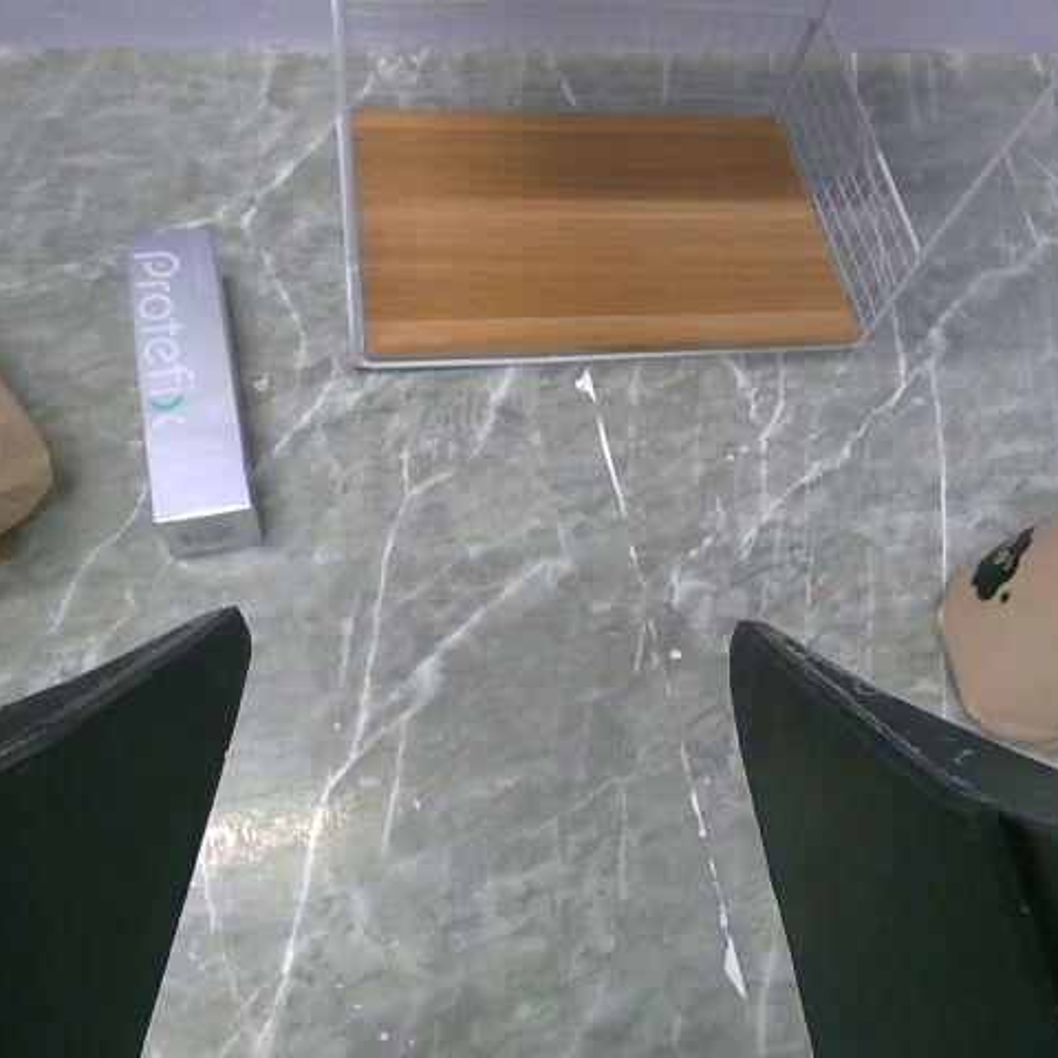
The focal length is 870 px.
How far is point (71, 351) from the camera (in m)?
0.45
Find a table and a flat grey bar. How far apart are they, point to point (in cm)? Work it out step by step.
Table: at (490, 662), depth ≈ 40.9 cm
Flat grey bar: at (192, 386), depth ≈ 40.7 cm
Gap in the image plane ≈ 19.2 cm
Depth gap = 40.9 − 40.7 = 0.2 cm
Straight-line distance = √(gap in the image plane² + depth gap²) = √(19.2² + 0.2²) = 19.2 cm
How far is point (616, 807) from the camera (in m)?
0.39
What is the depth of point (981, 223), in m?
0.59
